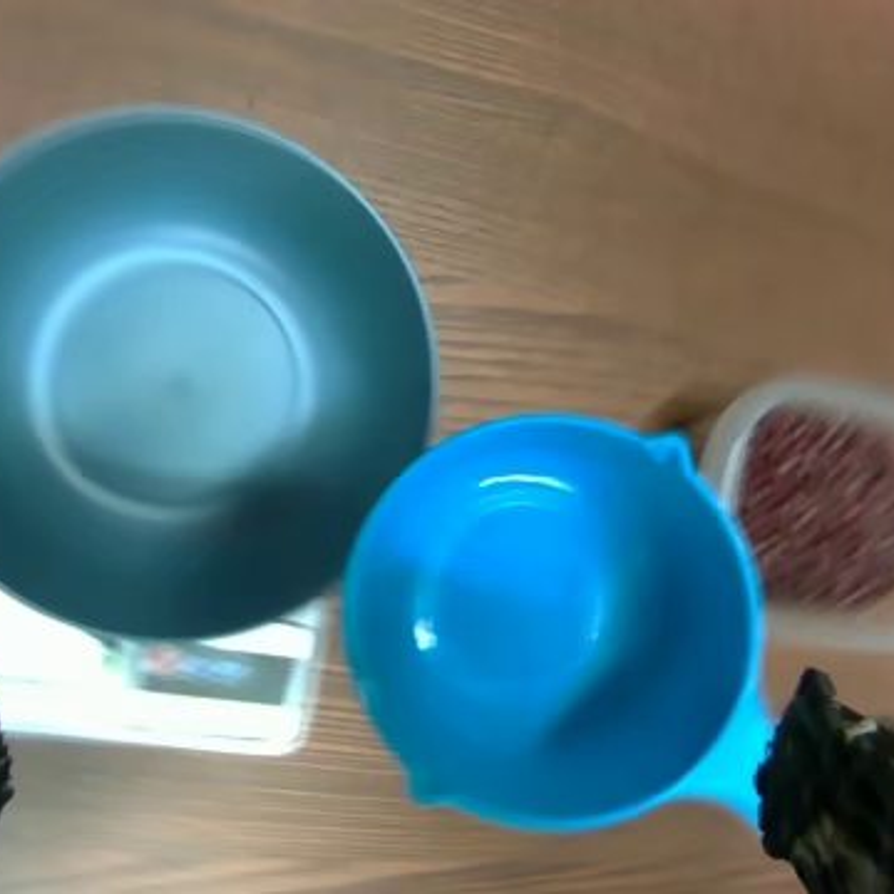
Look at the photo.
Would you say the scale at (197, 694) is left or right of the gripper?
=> That's left.
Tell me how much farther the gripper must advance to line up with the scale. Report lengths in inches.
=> 7.4 in along the approach axis.
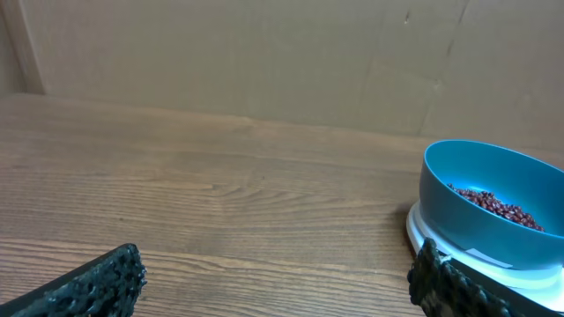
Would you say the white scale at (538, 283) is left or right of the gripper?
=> That's right.
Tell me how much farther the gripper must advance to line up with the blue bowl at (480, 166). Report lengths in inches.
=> 9.9 in along the approach axis.
